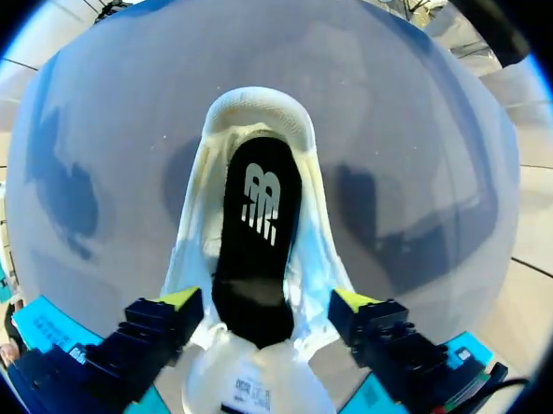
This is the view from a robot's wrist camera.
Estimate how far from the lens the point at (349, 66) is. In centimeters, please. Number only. 17.9
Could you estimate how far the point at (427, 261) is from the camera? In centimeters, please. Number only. 21.2
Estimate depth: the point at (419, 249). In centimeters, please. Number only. 20.8
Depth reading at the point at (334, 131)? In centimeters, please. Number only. 18.6
